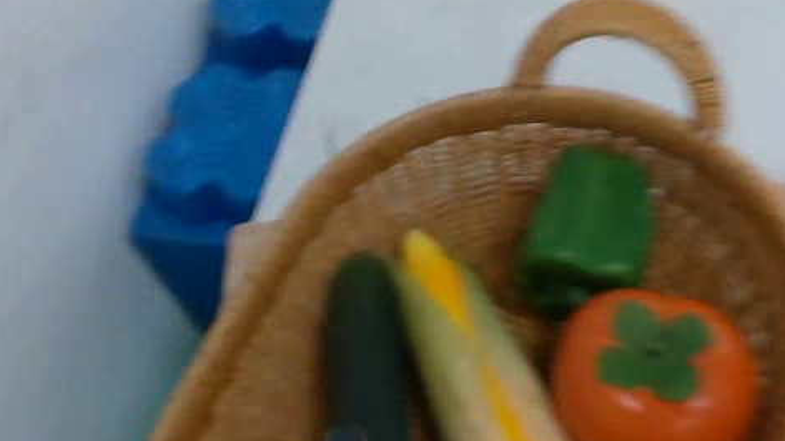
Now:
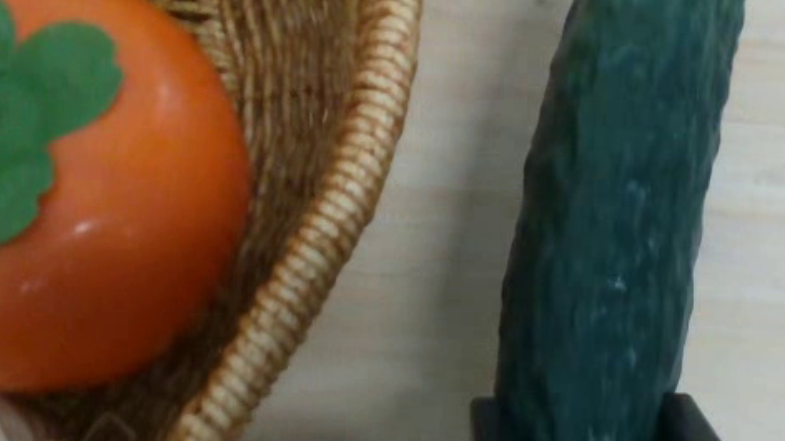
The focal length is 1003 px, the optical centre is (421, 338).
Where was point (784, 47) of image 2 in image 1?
out of view
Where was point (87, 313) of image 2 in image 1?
[712, 429]
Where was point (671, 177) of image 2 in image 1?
out of view
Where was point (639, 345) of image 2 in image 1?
out of view
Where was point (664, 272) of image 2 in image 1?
out of view
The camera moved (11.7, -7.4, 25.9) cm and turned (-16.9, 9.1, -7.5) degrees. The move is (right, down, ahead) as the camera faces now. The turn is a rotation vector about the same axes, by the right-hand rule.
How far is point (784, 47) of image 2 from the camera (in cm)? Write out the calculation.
Match in image 1: out of view, so can't triangulate
Depth ≈ 27.1 cm
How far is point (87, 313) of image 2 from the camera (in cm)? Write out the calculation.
Match in image 1: (712, 429)
Lens distortion: small
Without the rotation = (712, 429) rotated by (16.9, -9.1, 7.5) degrees = (553, 159)
Disparity in x = 553 − 87 = 466 px
Pixels from centre = 553 − 421 = 132 px
Depth = (focal length × move right − pixels from centre × move ahead) / disparity = (1003 × 11.7 − 132 × 25.9) / 466 = (11735.1 − 3418.8) / 466 = 8316.3 / 466 = 17.8 cm
